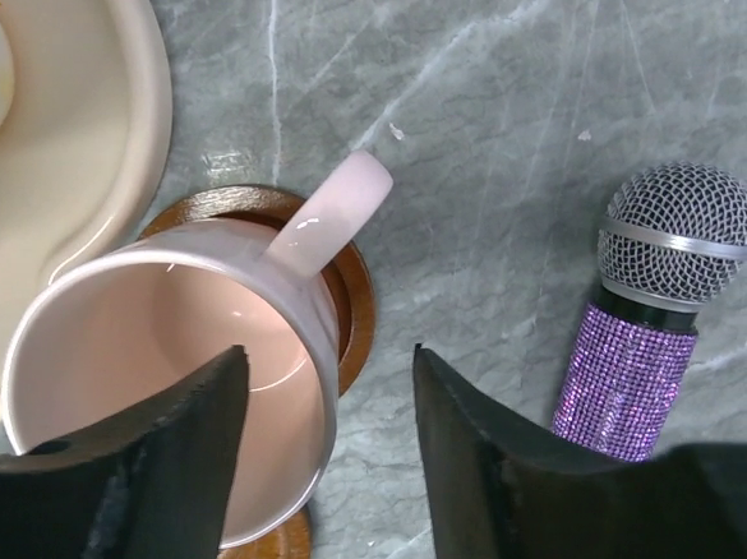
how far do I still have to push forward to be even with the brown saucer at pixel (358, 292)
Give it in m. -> 0.05
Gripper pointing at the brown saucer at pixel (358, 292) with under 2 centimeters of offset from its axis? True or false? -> False.
